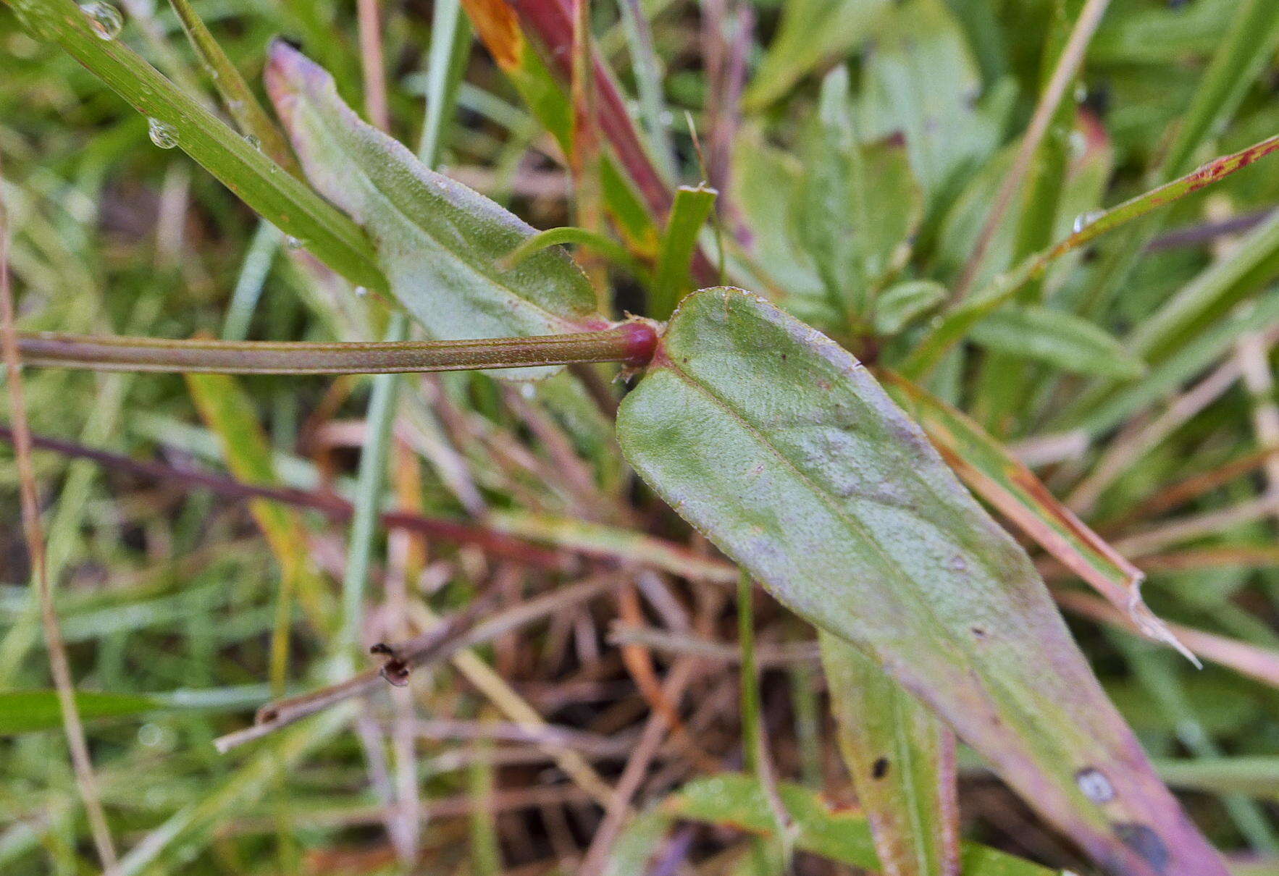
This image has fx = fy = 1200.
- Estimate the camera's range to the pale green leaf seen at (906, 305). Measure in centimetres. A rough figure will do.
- 12 centimetres.
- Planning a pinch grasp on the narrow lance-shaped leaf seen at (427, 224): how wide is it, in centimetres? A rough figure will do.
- 1 centimetre.
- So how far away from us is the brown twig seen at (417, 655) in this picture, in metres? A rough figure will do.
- 0.13 metres.
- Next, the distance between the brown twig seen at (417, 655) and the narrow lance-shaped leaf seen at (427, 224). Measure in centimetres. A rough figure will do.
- 5 centimetres.
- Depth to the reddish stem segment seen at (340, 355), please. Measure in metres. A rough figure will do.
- 0.08 metres.
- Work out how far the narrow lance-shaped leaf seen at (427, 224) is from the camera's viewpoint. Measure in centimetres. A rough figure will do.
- 10 centimetres.
